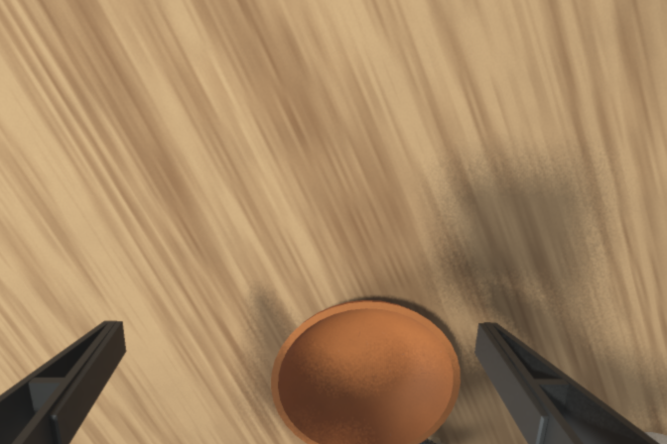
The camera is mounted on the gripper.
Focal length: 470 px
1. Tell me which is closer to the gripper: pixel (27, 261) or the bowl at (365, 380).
the bowl
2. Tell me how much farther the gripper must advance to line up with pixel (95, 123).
0.090 m
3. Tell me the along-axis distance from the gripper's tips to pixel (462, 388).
0.089 m
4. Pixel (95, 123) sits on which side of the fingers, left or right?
left
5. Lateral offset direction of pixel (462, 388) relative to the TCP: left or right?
right
